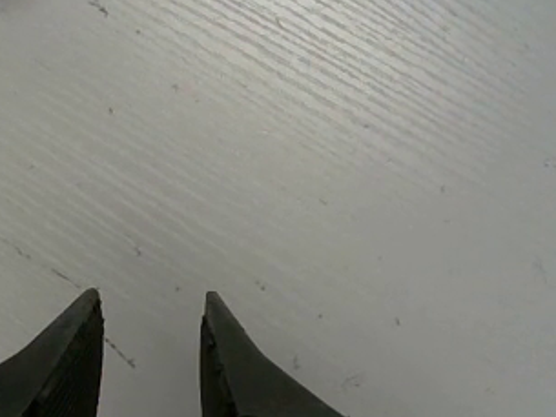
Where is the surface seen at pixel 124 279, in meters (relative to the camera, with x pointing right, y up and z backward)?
(-0.056, -0.026, -0.257)

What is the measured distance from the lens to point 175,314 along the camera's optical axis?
10.20 inches

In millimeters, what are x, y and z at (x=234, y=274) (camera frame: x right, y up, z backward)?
(-16, -24, -258)

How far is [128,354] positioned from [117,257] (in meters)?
0.036

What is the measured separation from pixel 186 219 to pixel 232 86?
50mm

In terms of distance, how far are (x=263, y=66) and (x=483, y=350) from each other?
0.417ft

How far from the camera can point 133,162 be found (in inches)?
10.02

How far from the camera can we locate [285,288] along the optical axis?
10.21 inches

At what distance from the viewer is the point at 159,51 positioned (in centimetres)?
25.2

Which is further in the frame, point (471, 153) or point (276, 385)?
point (471, 153)

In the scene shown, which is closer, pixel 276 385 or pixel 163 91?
pixel 276 385

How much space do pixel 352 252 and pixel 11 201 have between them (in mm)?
126

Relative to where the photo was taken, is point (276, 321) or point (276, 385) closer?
point (276, 385)

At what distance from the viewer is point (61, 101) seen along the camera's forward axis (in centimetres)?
25.2

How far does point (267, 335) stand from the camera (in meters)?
0.260

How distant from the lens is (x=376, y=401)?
0.263 m

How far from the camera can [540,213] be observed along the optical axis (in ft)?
0.851

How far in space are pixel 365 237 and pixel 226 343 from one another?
148 mm

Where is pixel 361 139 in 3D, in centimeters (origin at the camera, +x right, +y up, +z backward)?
(2.8, 2.4, -25.6)

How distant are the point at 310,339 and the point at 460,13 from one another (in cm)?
12.4

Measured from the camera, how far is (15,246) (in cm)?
25.6
